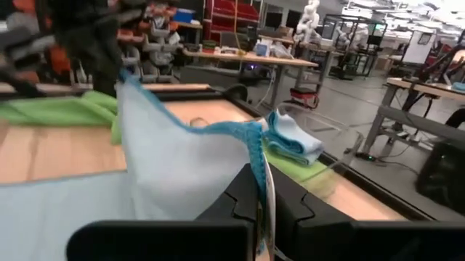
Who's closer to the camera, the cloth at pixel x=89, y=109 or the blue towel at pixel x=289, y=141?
the blue towel

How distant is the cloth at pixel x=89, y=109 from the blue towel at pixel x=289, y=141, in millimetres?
411mm

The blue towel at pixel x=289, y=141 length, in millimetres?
102mm

